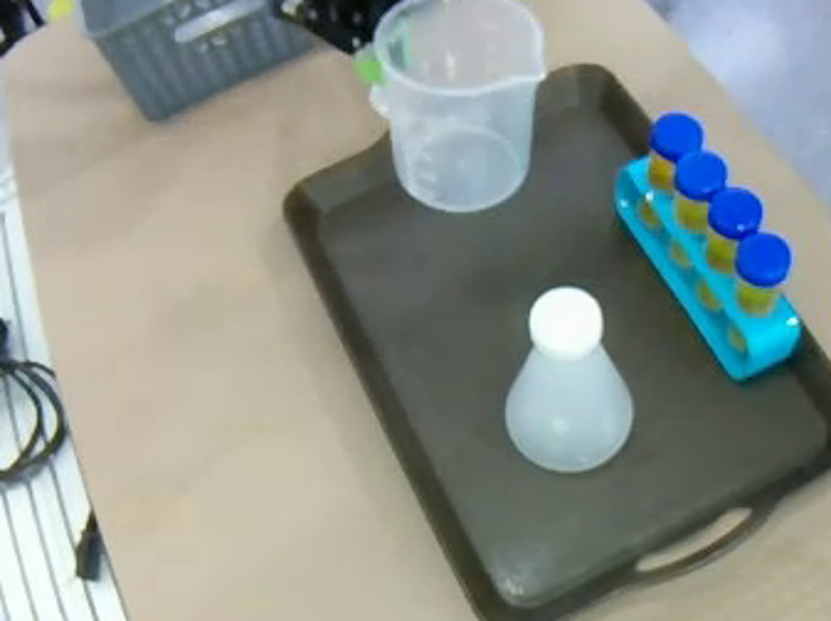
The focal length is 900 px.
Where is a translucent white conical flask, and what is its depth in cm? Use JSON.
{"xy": [568, 405], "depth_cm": 52.8}
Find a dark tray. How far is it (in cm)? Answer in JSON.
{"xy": [427, 292], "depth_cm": 64.5}
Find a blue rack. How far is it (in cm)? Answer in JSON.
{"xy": [750, 343], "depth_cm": 56.2}
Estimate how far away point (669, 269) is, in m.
0.629
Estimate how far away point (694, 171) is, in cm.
54.4
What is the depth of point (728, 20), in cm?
197.0
